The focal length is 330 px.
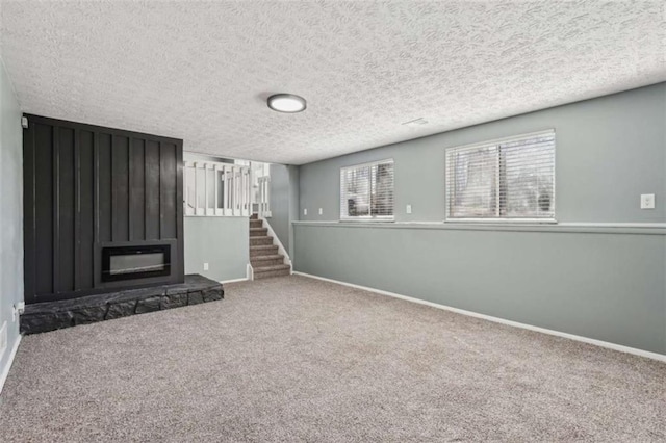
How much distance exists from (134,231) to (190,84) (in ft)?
8.35

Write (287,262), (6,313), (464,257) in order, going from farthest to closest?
(287,262), (464,257), (6,313)

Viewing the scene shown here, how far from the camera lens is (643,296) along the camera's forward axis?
2.78 m

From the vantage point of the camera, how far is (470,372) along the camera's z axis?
249 cm

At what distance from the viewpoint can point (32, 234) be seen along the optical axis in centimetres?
360

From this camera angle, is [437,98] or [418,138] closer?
[437,98]

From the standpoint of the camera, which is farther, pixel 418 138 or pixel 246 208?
pixel 246 208

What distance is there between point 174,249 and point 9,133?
2335 millimetres

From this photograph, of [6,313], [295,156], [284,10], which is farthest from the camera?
[295,156]

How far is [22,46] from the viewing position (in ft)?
6.97

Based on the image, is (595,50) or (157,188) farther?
(157,188)

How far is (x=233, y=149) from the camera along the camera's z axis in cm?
535

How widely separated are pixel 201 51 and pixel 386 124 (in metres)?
2.31

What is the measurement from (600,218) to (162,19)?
12.5 feet

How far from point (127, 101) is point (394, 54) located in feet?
8.49

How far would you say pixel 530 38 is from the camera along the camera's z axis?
2057mm

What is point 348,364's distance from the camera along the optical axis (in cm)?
262

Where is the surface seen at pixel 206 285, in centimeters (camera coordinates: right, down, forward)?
(-181, 92, 468)

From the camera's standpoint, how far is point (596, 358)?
2.74 metres

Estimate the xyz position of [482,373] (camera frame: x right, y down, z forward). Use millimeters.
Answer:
(1130, 1154, 2473)

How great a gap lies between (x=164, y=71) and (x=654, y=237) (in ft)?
13.7

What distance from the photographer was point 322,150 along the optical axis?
5371mm

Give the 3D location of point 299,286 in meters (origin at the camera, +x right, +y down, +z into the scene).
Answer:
(-0.59, 1.13, 5.66)
